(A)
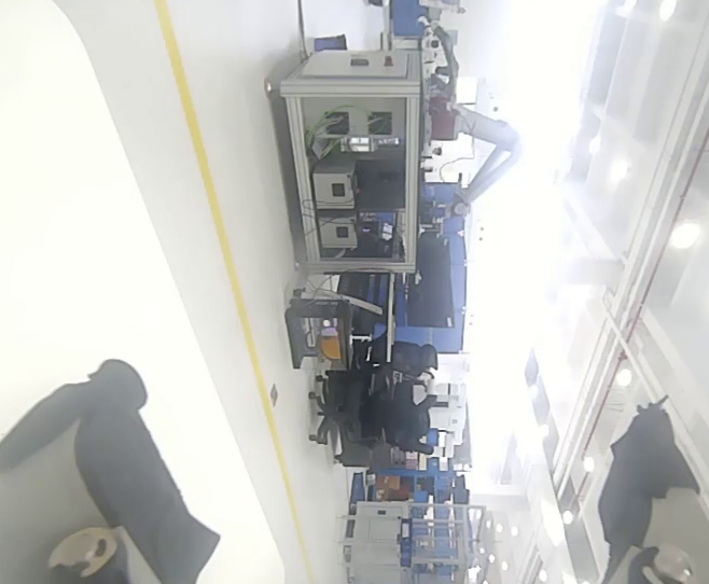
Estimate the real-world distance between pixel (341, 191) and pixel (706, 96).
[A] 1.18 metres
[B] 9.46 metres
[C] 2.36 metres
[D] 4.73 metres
D
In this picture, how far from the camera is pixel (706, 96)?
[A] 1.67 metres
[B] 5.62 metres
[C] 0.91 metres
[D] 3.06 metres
B
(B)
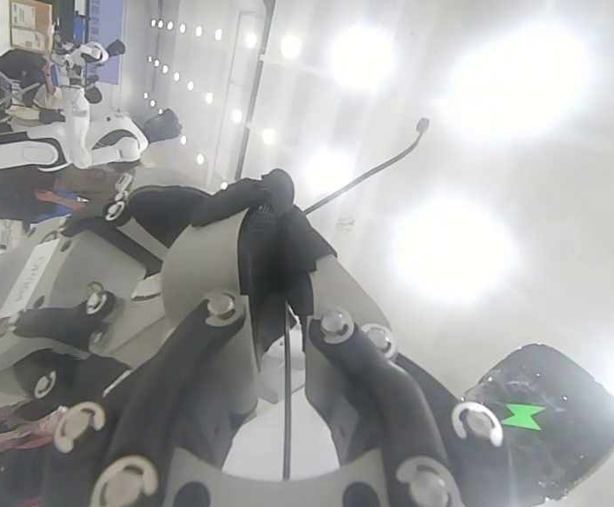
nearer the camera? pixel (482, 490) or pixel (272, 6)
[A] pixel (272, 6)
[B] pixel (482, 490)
B
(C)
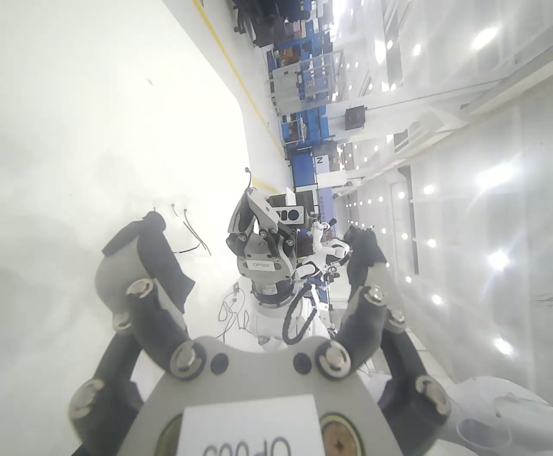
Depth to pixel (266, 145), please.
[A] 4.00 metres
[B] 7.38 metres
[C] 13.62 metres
A
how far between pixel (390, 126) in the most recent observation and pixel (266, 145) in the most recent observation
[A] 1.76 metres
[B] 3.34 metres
B
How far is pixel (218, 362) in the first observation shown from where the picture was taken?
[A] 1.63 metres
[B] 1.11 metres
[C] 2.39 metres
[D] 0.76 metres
C
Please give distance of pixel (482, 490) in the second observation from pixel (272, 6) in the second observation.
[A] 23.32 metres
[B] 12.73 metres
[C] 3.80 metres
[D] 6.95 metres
D
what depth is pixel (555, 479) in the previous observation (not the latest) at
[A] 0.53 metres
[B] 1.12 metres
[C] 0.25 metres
A
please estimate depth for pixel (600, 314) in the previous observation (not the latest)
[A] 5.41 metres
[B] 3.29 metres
B
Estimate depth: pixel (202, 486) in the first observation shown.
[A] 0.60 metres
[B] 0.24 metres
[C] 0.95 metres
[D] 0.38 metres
A
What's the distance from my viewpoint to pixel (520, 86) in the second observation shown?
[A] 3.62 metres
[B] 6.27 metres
A
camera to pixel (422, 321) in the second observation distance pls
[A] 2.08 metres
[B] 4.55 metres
B
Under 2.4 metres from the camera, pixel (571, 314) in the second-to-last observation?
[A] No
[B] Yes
A
